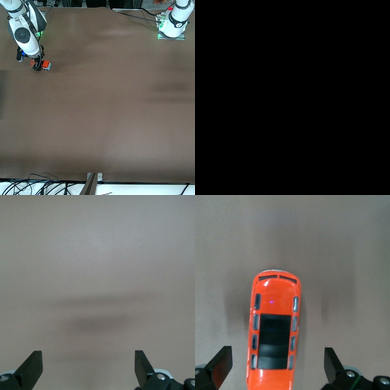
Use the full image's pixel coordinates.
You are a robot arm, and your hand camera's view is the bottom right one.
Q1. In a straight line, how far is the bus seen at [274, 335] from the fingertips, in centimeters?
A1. Distance is 2 cm.

